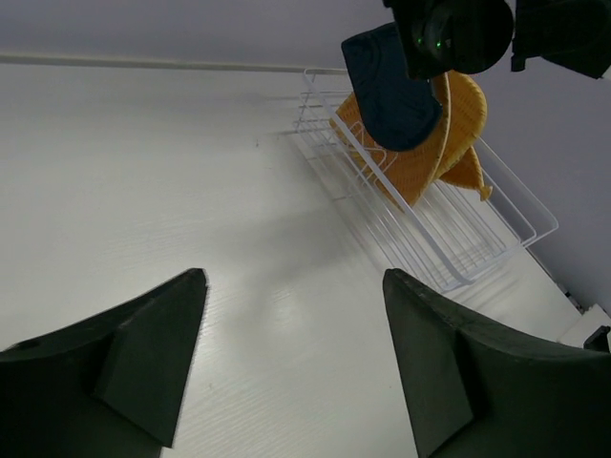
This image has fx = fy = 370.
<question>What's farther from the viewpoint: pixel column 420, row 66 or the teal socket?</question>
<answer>Teal socket not visible</answer>
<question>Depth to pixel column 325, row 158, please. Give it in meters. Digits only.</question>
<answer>0.652</answer>
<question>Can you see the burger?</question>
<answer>No</answer>
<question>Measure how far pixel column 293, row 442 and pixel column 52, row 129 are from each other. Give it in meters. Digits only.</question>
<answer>0.466</answer>
